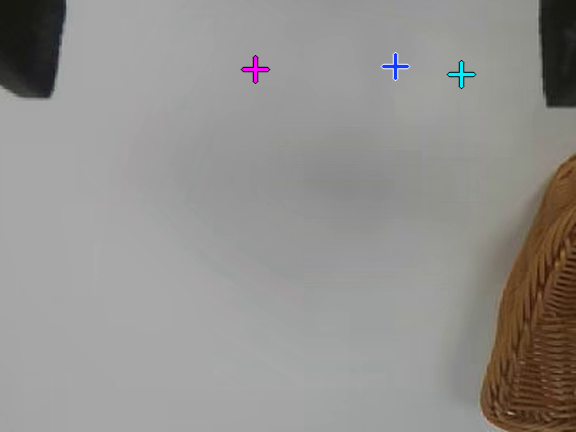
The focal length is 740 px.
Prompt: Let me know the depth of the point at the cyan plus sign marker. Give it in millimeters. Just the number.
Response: 396

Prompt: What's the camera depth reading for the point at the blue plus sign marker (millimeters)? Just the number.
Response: 393

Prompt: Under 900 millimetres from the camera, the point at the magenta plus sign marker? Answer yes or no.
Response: yes

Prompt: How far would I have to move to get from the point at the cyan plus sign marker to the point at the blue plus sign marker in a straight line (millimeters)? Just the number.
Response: 36

